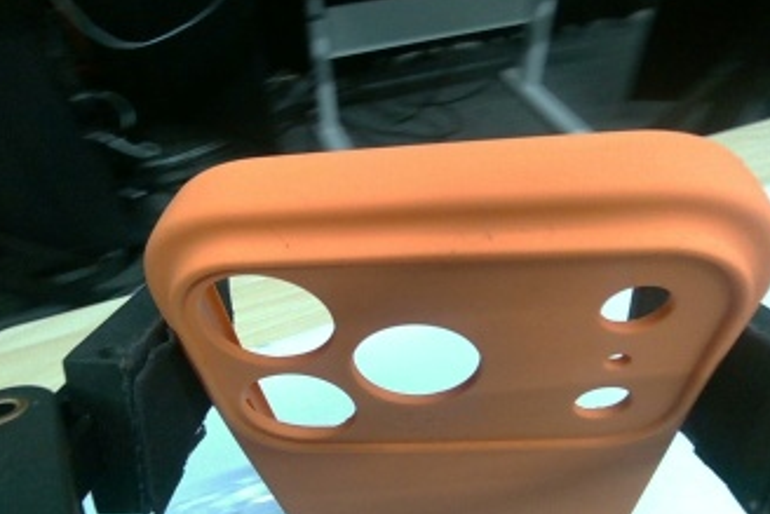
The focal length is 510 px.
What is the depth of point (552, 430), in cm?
7.5
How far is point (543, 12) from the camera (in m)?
1.680
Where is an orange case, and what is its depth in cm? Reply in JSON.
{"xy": [480, 238], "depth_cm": 5.1}
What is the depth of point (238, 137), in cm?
149.8
